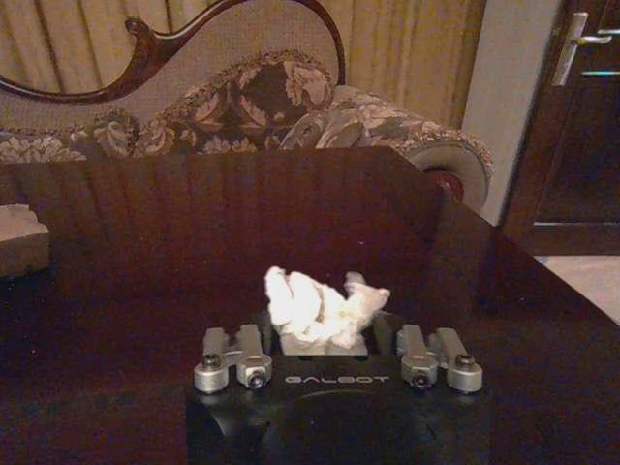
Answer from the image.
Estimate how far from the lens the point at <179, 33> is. approx. 146 centimeters
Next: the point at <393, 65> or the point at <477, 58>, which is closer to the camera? the point at <477, 58>
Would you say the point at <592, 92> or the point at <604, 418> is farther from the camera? the point at <592, 92>
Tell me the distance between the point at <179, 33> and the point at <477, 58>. approx. 139 centimeters
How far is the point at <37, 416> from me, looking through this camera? approx. 18 centimeters
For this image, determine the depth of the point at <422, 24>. approx. 210 centimeters
